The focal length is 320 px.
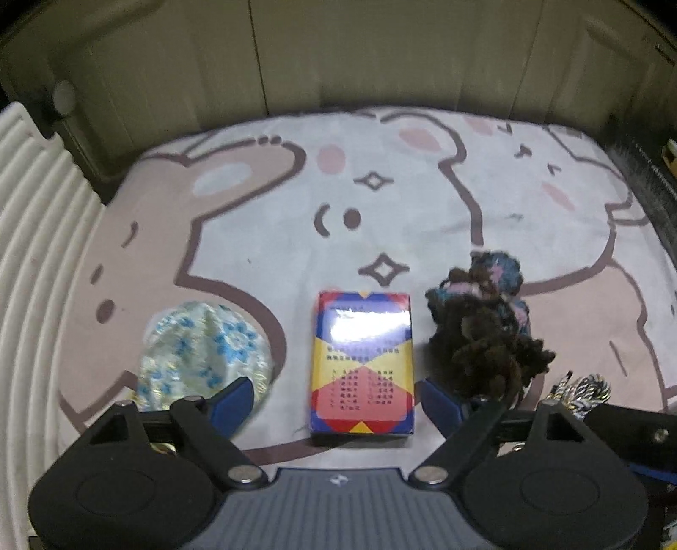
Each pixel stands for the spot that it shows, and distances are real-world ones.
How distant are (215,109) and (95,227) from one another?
0.20m

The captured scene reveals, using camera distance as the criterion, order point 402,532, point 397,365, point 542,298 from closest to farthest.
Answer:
1. point 402,532
2. point 397,365
3. point 542,298

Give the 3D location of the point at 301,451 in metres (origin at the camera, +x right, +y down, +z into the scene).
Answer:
(-0.023, 0.083, 0.175)

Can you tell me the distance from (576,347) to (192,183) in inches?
14.86

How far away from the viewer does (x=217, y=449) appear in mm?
70

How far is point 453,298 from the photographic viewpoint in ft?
0.49

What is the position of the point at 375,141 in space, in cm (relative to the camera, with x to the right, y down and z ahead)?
(3.6, -17.5, 29.0)

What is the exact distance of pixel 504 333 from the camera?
0.14 metres

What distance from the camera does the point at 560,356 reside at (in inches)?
7.65

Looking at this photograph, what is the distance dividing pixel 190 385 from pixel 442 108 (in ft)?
1.35

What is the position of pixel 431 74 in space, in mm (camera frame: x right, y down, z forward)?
(110, -288, 291)

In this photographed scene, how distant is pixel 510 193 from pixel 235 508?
1.063 feet

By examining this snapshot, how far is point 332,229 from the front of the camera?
24.2cm

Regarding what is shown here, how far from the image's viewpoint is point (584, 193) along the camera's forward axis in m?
0.28

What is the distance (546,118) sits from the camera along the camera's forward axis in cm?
33.3

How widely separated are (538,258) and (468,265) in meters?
0.07

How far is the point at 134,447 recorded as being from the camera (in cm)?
6.2

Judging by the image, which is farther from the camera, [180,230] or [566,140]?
[566,140]

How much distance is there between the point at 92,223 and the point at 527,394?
44.9 centimetres

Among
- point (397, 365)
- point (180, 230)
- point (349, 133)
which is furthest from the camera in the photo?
point (349, 133)

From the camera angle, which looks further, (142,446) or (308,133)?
(308,133)

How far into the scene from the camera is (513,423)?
0.08 metres
